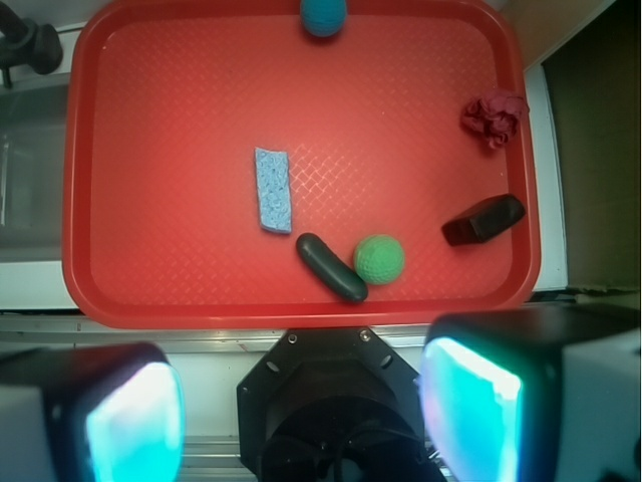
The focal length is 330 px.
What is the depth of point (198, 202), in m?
0.291
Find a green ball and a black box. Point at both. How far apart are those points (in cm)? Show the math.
Green ball: at (380, 260), depth ~ 25.8 cm
Black box: at (484, 219), depth ~ 25.4 cm
Gap in the image plane ~ 8.7 cm
Depth gap = 25.8 - 25.4 = 0.4 cm
Distance = sqrt(gap in the image plane**2 + depth gap**2) = sqrt(8.7**2 + 0.4**2) = 8.7 cm
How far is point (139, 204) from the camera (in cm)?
29.0
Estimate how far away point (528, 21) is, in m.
0.278
